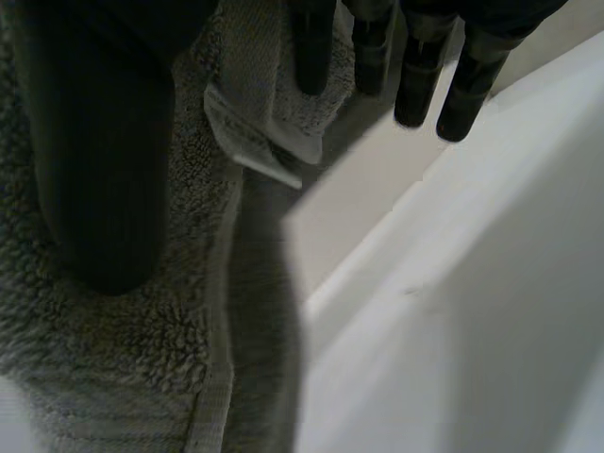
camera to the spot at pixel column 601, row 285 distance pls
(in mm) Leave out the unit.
213
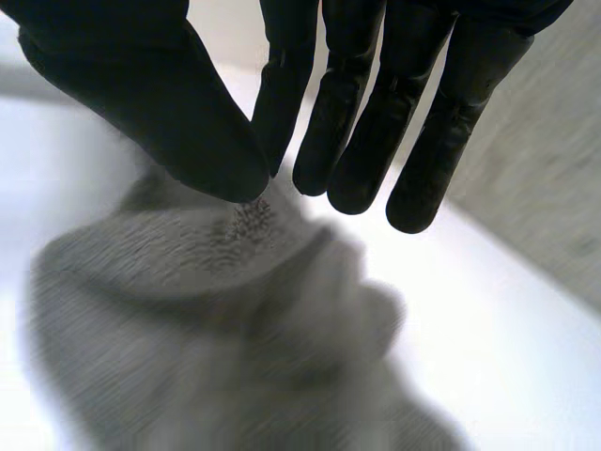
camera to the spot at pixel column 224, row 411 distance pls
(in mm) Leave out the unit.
204
